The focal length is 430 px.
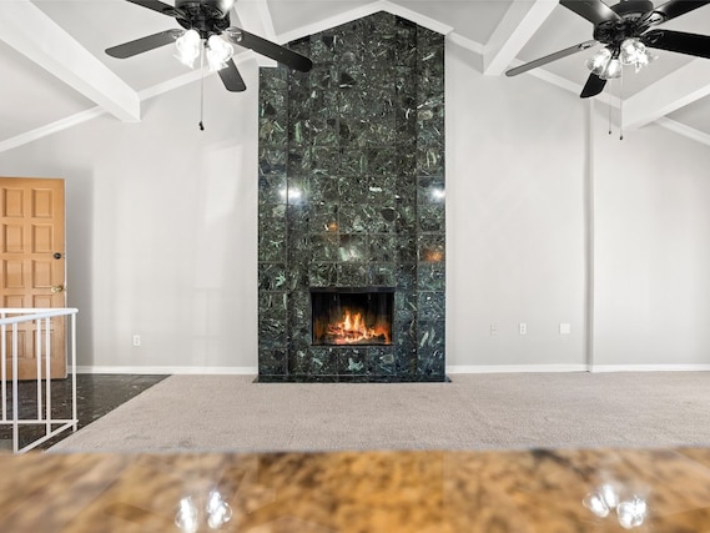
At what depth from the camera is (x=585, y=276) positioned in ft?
15.3

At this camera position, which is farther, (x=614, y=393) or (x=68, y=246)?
(x=68, y=246)

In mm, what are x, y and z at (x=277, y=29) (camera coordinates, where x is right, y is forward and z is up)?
(-785, 4407, 2422)

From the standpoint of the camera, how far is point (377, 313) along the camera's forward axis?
4.65 meters

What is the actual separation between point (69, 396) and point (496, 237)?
14.5ft

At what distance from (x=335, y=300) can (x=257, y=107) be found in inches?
87.8

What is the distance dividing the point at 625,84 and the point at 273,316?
4.34 metres

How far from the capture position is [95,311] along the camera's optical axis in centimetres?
466

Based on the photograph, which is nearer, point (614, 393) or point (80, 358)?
point (614, 393)

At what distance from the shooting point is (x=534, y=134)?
15.3ft

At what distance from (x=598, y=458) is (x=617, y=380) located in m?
4.51

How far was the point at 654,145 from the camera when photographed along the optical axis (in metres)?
4.65

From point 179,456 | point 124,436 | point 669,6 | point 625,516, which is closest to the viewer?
point 625,516

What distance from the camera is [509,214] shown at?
4650mm

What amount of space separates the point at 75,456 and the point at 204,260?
4333 mm

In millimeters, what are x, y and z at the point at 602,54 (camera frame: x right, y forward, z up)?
(1504, 2551, 1291)

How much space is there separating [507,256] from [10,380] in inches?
207

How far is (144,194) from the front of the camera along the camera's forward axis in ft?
15.4

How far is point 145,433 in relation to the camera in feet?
9.86

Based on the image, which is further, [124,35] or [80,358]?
[80,358]

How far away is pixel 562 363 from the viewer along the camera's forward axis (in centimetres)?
464

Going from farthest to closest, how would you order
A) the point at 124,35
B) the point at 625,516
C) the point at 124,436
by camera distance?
the point at 124,35, the point at 124,436, the point at 625,516

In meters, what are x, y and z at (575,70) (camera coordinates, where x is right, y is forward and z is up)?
(2.34, 4.46, 2.08)
